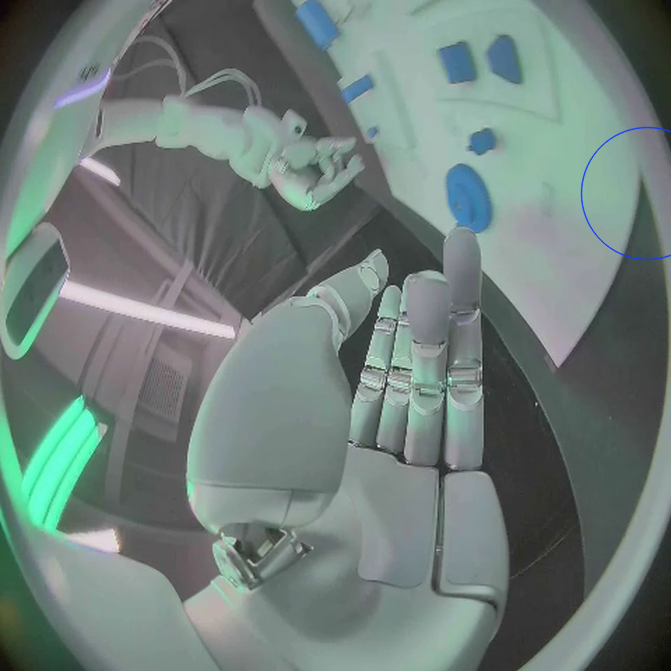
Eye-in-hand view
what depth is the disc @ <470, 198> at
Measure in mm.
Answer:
Approximately 133 mm.
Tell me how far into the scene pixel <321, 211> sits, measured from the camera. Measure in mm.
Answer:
It's about 990 mm away.
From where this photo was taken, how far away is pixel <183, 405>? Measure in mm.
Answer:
About 1423 mm from the camera.
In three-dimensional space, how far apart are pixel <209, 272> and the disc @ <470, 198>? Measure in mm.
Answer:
About 1395 mm.
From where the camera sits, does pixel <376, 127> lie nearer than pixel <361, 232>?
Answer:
Yes
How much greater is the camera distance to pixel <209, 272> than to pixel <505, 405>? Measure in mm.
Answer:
Just about 578 mm.
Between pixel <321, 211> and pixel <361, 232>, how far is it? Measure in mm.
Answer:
Around 251 mm, point to point.
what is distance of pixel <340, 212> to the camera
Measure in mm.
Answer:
About 1018 mm from the camera.
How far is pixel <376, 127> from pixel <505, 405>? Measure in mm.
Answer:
Roughly 747 mm.
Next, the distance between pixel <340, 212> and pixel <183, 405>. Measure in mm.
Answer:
They're about 1923 mm apart.
